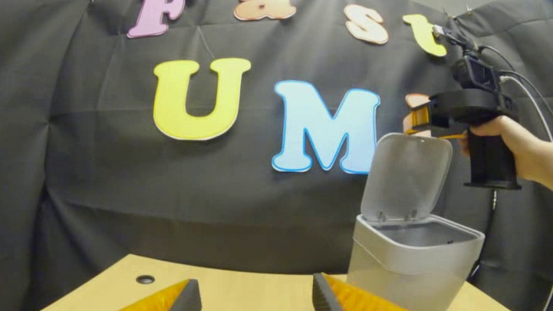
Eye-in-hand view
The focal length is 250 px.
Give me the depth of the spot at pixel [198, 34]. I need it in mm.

842 millimeters

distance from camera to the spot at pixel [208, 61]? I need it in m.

0.836 meters

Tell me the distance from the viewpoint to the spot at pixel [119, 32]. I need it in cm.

80.7 centimeters

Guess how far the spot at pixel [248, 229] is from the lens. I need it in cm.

80.0 centimeters

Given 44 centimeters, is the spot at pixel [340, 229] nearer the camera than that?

No

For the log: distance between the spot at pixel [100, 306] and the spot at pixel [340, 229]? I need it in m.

0.827 meters

